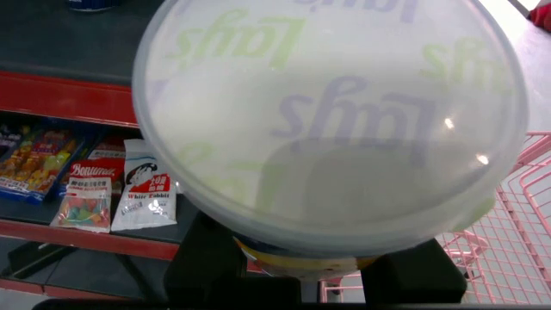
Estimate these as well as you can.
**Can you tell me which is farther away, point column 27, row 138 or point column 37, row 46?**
Point column 27, row 138.

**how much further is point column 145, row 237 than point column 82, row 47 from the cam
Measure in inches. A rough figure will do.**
12 inches.

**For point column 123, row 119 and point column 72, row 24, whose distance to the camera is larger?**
Point column 72, row 24.

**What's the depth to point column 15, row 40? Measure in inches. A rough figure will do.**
12 inches.

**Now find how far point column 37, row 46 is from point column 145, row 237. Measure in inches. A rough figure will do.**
16 inches.

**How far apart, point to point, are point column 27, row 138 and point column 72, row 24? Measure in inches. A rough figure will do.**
21 inches.

